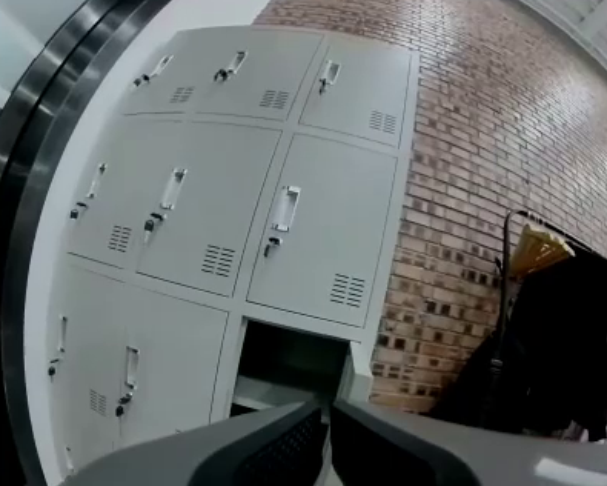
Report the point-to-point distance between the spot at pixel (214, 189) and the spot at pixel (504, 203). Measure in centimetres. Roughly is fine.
129 cm.

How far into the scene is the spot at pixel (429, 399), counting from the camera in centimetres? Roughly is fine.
75 cm.

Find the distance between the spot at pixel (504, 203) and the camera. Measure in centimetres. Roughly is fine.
95 cm.

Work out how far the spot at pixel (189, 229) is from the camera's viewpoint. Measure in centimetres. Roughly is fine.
52 cm.

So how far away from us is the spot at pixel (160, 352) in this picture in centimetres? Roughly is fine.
45 cm.

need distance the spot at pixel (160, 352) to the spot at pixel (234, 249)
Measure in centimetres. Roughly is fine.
29 cm.

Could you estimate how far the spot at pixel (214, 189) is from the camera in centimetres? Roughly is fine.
54 cm.

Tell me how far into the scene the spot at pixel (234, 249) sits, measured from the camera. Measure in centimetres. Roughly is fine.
50 cm.

